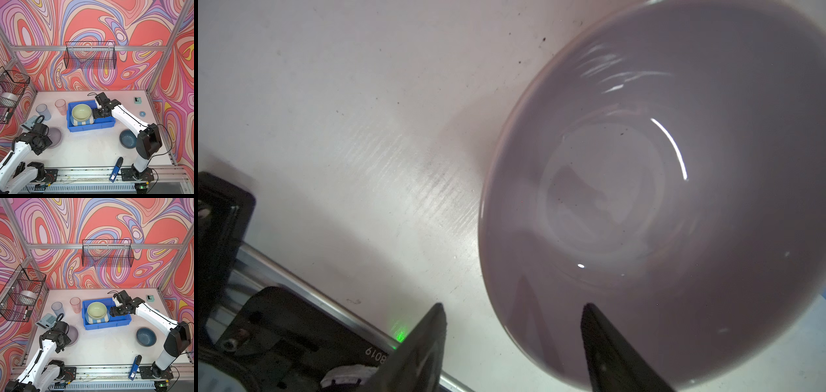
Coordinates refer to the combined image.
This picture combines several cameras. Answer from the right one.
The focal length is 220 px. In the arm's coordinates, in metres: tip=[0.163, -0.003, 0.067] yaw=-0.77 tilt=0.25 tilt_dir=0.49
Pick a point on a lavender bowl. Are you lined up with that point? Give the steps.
Lavender bowl: pixel (639, 203)
Where the gripper would land: (512, 319)
Error right in the picture ≈ 0.096 m
Error up in the picture ≈ 0.029 m
Picture right, in the arm's axes = (cos(yaw), sin(yaw)) = (cos(-0.77), sin(-0.77)) = (0.718, -0.696)
Picture up, in the arm's axes = (-sin(yaw), cos(yaw)) = (0.696, 0.718)
Move = error right * picture right + error up * picture up = 0.096 * (0.718, -0.696) + 0.029 * (0.696, 0.718) = (0.089, -0.046) m
Goal = tip + move = (0.163, -0.003) + (0.089, -0.046) = (0.252, -0.049) m
Distance to move = sqrt(0.089^2 + (-0.046)^2) = 0.100 m
Lined up (within 0.02 m)? 0.100 >= 0.02, so no
